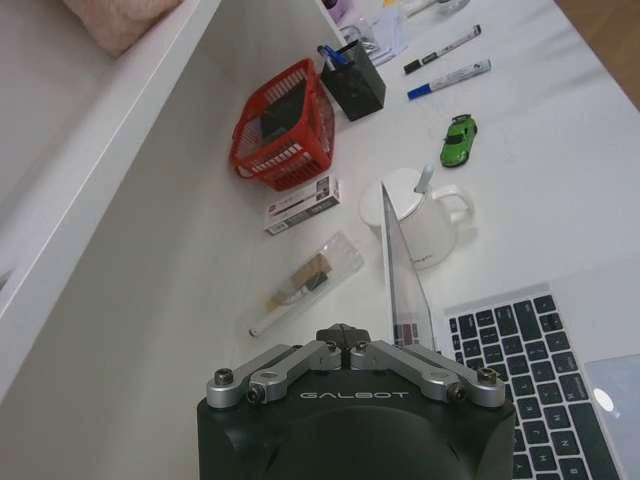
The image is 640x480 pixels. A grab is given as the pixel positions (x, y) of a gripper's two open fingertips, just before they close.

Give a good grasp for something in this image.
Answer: [[440, 147], [481, 141]]

